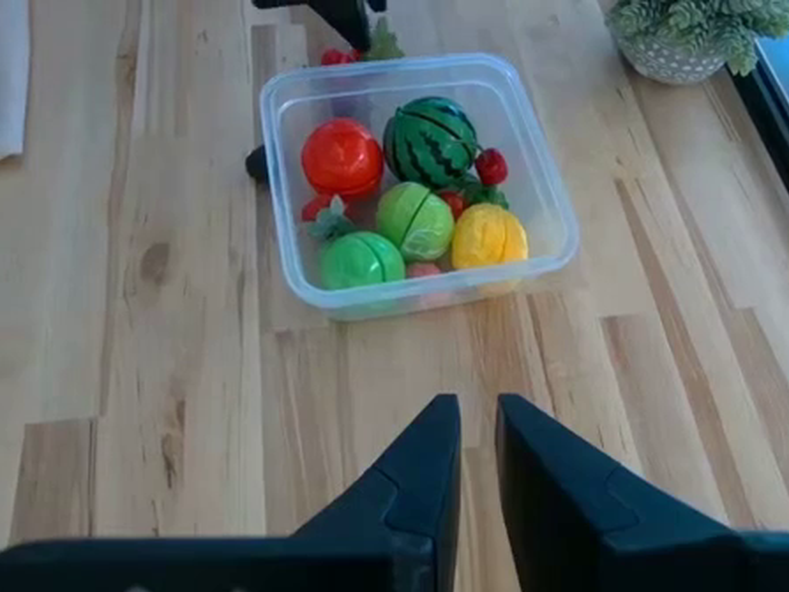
Quick one: is the striped watermelon under 3.9 inches wide? (yes/no)

Yes.

What's the distance to the striped watermelon from the camera position? (in inches) Number only.

14.9

